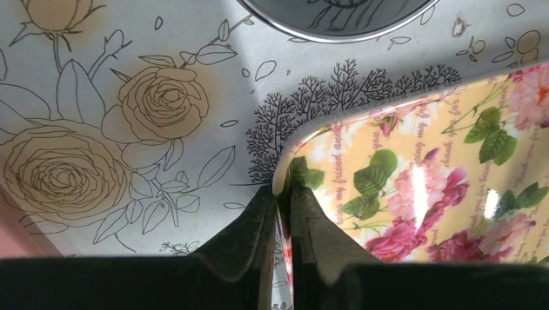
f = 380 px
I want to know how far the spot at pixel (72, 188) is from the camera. 127 millimetres
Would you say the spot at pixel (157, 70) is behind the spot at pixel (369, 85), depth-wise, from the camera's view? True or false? false
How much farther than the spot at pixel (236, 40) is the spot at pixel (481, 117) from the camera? 40 millimetres
